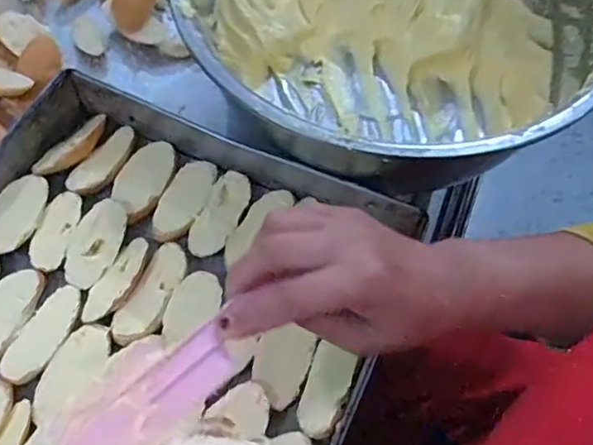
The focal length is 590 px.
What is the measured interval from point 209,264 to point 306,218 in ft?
0.718

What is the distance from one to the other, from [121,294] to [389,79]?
1.171 feet

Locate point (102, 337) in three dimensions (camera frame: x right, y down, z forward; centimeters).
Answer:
(-16.0, 9.4, 47.6)

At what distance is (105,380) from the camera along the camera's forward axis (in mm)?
278

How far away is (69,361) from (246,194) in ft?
0.678

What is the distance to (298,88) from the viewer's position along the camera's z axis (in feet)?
2.072

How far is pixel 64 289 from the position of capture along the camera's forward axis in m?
0.495

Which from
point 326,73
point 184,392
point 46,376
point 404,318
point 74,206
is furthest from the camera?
point 326,73

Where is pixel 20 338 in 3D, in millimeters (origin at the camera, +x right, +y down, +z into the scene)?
(-228, 96, 472)

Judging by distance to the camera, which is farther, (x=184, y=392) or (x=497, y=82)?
(x=497, y=82)

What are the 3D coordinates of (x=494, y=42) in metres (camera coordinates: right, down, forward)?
(0.210, -0.193, 0.658)

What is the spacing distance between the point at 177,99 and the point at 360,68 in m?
0.198

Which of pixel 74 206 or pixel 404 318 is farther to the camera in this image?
pixel 74 206

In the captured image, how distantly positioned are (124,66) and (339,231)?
42.1 centimetres

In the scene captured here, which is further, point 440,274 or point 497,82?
point 497,82

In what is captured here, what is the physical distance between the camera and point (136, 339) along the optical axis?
47.4cm

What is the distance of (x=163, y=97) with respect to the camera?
618mm

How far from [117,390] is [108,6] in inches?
20.14

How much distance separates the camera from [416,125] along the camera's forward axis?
0.617 m

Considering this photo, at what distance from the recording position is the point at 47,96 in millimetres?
547

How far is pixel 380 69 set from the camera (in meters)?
0.645

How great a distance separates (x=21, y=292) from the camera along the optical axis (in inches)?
19.26

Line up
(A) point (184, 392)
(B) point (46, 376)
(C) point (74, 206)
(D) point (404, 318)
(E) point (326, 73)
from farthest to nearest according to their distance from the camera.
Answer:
(E) point (326, 73) > (C) point (74, 206) > (B) point (46, 376) > (D) point (404, 318) > (A) point (184, 392)
